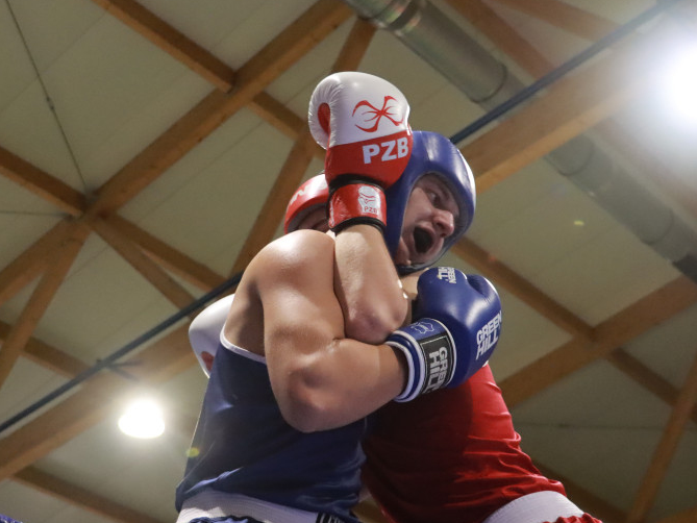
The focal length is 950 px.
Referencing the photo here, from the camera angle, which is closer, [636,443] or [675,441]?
[675,441]

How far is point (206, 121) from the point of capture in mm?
5544

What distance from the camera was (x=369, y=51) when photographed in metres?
5.39

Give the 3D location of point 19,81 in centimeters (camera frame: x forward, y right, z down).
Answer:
(539, -182, -99)

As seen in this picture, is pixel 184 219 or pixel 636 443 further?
pixel 636 443

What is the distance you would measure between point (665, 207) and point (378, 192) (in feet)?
14.0

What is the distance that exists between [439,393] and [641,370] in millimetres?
5844

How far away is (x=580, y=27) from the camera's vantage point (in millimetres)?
4502

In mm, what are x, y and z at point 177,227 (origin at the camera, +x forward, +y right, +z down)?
(6278, -1110, -219)

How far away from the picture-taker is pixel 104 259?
638cm

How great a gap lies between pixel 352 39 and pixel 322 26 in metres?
0.34

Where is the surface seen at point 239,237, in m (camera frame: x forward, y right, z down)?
(6.29, -0.71, -0.16)

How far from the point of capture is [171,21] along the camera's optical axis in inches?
208

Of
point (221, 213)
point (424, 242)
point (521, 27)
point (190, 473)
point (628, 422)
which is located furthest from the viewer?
point (628, 422)

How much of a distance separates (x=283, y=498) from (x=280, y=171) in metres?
3.94

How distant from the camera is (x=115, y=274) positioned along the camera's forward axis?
6.47m

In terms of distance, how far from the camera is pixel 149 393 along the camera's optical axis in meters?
5.93

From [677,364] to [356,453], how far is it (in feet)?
20.0

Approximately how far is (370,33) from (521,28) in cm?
90

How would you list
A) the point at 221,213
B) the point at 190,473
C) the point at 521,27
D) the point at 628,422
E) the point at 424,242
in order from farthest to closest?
the point at 628,422, the point at 221,213, the point at 521,27, the point at 424,242, the point at 190,473

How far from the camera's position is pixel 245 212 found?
20.1 feet

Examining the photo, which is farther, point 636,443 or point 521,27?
point 636,443

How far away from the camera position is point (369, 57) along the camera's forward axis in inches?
213
